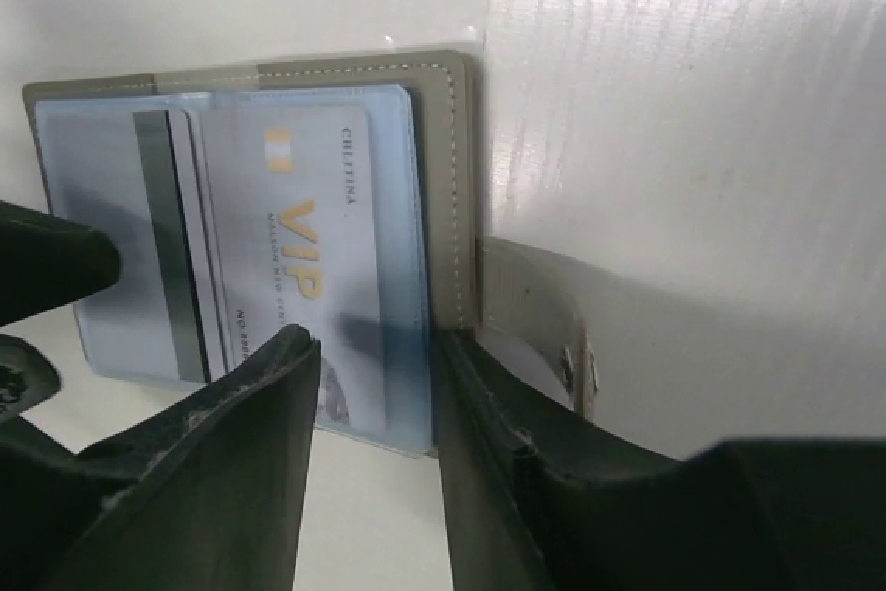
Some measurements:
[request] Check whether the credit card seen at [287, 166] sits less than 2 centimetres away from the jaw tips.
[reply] no
